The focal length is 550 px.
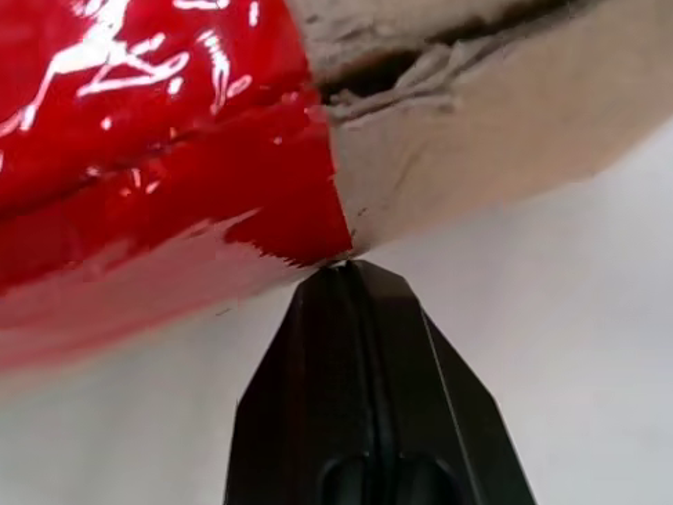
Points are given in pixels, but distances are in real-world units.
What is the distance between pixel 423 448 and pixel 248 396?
22mm

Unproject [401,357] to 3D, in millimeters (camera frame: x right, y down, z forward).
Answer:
(8, 13, 68)

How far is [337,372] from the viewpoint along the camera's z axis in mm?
65

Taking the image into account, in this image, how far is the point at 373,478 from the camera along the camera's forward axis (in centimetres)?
6.1

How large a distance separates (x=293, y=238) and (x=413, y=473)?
32 millimetres

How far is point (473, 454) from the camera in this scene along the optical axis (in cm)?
6.1

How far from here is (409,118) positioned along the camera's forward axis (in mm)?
63

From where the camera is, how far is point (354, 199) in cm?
7.1

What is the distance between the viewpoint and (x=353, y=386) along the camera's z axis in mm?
64

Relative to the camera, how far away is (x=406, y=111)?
6.2cm

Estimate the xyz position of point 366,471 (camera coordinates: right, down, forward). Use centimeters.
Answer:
(0.3, 2.4, 6.0)

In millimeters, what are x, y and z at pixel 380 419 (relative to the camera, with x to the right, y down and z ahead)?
(5, 19, 62)

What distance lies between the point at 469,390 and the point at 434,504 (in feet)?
0.045

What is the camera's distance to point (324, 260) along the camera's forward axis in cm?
7.9

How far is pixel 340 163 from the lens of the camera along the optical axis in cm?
6.3
